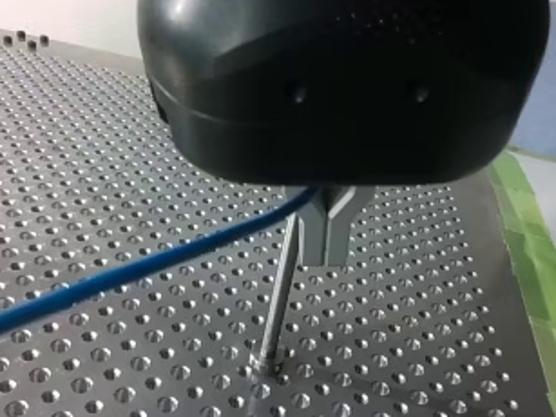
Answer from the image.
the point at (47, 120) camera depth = 49.3cm
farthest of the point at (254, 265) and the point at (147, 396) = The point at (254, 265)
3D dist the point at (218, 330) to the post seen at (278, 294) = 5.8cm
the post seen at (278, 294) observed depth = 25.7cm
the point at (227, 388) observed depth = 26.3cm
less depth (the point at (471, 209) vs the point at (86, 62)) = The point at (471, 209)
